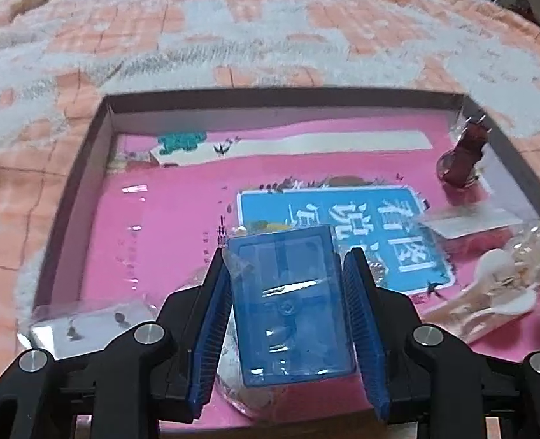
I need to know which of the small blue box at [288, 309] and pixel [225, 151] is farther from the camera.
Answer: Pixel [225, 151] is the farther one.
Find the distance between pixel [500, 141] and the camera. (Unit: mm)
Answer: Roughly 268 mm from the viewpoint.
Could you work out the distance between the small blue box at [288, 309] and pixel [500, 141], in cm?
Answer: It's about 25.4 cm.
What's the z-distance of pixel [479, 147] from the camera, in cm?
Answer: I'd estimate 21.1 cm.
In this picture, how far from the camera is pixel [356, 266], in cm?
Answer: 10.5 cm.
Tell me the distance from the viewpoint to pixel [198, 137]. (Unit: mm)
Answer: Depth: 292 mm.
